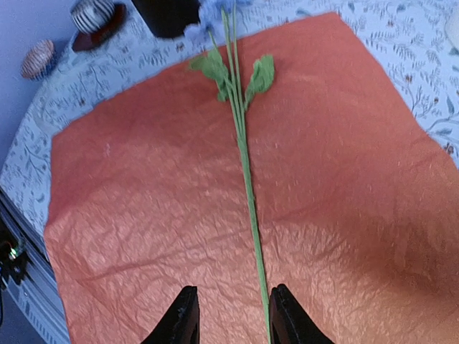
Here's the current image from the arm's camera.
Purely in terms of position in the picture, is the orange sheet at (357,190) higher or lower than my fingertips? Higher.
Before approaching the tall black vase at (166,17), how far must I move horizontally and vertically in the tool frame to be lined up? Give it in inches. 3.9 inches to the left, 6.6 inches up.
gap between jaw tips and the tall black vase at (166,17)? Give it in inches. 15.0 inches.
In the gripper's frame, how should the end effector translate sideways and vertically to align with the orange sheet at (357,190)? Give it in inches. 5.1 inches to the right, 1.1 inches down.
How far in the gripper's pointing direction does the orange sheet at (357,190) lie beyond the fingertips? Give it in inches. 5.3 inches.
